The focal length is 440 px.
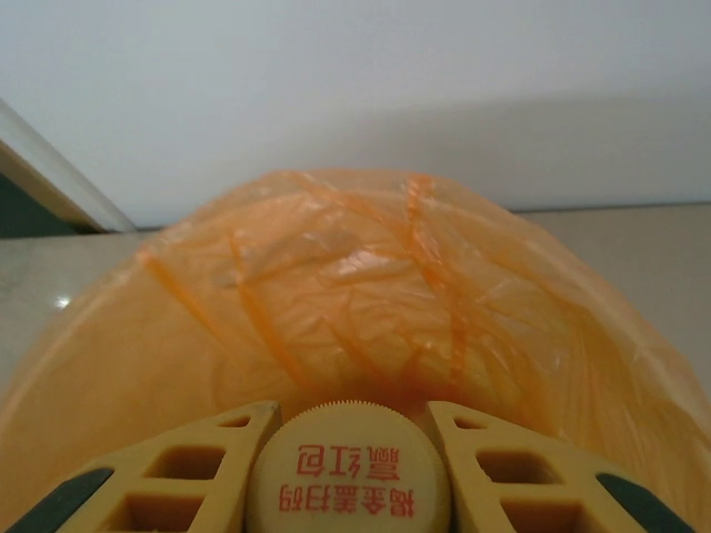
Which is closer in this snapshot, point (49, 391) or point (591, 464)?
point (591, 464)

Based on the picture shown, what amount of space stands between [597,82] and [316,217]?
12.96 inches

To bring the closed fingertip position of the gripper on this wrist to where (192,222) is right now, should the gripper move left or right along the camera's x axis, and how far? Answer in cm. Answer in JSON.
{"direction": "left", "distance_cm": 7.8}

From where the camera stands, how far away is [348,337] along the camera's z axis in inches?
12.66

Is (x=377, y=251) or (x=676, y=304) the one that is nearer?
(x=377, y=251)

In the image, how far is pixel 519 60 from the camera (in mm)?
386

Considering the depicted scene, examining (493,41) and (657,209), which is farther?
(657,209)

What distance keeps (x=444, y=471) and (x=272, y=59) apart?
429 millimetres

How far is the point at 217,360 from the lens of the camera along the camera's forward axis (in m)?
0.28

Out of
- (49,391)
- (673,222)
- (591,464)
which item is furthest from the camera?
(673,222)

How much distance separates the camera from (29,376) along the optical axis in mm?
189

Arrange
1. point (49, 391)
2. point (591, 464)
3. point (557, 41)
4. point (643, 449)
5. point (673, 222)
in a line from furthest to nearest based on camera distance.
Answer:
point (673, 222) → point (557, 41) → point (49, 391) → point (643, 449) → point (591, 464)

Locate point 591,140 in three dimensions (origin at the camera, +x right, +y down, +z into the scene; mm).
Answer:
(246, -127, 447)

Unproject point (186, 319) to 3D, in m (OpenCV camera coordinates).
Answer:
(-0.093, 0.031, 0.244)

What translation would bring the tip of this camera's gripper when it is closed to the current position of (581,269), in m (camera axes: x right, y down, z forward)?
(0.080, -0.032, 0.060)

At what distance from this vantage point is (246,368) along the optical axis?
301mm

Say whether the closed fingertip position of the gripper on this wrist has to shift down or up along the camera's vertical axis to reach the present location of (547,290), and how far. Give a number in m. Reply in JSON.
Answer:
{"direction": "up", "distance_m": 0.024}

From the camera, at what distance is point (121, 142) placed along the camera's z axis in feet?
1.80

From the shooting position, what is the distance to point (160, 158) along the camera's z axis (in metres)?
0.56

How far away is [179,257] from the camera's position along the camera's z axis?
21.9 cm

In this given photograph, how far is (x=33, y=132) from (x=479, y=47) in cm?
54.5

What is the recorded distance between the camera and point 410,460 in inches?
2.59

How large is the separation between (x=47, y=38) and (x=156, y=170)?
0.19 metres

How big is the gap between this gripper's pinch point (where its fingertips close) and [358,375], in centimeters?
28.4

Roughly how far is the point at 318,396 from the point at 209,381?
0.12m

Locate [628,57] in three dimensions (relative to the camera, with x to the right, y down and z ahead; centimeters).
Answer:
(23.5, -17.6, 37.0)

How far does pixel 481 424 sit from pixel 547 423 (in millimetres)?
166
